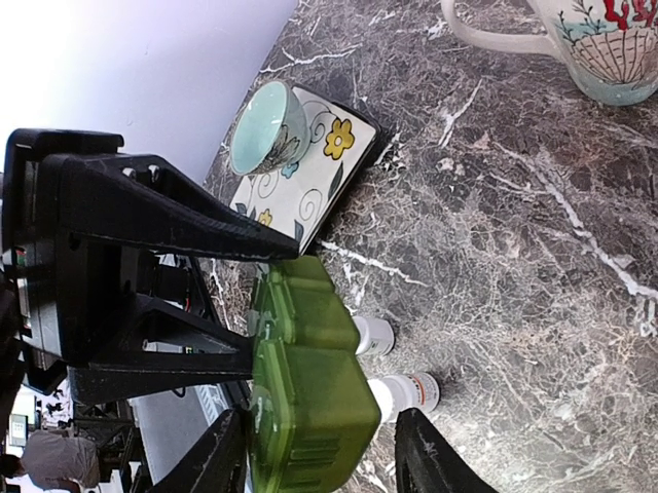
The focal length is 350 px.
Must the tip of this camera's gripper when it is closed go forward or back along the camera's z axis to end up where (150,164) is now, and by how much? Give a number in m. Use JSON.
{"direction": "forward", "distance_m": 0.027}

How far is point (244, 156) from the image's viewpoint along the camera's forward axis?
41.2cm

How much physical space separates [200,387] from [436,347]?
399 millimetres

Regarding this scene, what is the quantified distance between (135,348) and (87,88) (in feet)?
2.041

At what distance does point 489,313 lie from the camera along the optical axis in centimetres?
21.5

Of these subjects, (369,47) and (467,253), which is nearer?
(467,253)

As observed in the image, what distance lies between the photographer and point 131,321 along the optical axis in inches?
5.16

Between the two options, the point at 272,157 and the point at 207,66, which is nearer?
the point at 272,157

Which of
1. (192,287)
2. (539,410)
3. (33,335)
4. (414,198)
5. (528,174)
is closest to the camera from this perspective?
(33,335)

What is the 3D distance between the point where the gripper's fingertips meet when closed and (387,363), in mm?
188

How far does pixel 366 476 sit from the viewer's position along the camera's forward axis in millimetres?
252

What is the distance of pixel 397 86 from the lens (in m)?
0.326

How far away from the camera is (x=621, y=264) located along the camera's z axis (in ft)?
0.504

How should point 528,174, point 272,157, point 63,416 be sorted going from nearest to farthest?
point 528,174 → point 272,157 → point 63,416

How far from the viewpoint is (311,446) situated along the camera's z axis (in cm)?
6.7

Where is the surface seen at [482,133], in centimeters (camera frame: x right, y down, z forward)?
(12.7, -8.9, 24.5)

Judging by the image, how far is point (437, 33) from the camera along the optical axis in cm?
29.7

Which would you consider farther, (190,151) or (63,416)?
(63,416)

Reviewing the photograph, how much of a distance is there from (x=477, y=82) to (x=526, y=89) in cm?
4.7

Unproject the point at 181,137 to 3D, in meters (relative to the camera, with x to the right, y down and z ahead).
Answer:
(-0.276, -0.222, 0.648)

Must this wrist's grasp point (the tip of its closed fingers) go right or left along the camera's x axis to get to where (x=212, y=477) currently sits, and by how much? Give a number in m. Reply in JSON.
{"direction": "left", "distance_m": 0.024}

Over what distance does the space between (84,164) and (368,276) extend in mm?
252

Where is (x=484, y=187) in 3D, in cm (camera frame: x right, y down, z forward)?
(12.1, -4.4, 23.7)

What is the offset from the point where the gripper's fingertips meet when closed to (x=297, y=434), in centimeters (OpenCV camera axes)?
(-0.5, -1.4, -2.9)

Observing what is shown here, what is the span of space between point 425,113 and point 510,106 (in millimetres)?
83

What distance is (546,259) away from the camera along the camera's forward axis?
192mm

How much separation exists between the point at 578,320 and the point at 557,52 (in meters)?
0.164
